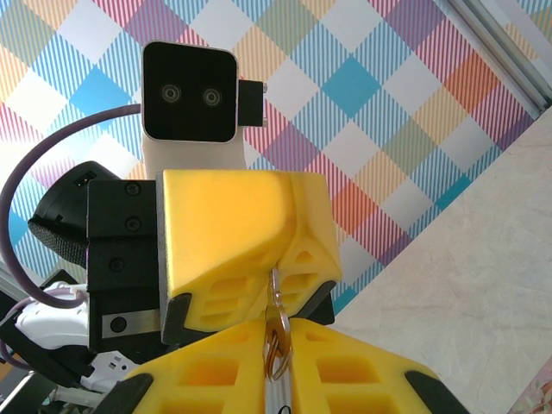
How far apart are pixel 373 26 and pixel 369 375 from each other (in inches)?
28.36

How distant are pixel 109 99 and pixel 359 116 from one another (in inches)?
19.42

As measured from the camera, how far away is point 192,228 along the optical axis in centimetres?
8.1

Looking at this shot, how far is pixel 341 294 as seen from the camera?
77.4cm

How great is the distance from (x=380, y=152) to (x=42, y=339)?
25.24 inches

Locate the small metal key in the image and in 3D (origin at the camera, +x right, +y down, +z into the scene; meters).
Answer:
[277,332], at (0.001, 0.030, 0.082)

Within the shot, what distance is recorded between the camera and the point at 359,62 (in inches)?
26.10

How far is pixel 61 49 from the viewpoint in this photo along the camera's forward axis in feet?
2.066

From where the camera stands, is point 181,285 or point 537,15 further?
point 537,15

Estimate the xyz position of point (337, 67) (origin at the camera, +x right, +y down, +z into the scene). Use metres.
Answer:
(0.129, -0.276, 0.663)

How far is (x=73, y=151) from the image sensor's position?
66.6cm

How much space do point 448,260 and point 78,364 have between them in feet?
1.831

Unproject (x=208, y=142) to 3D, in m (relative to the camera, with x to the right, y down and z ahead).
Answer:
(-0.030, -0.031, 0.161)

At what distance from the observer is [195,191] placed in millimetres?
83

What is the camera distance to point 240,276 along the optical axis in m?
0.083

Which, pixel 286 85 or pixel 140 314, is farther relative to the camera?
pixel 286 85

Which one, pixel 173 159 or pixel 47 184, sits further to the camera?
pixel 47 184

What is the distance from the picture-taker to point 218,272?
0.256ft
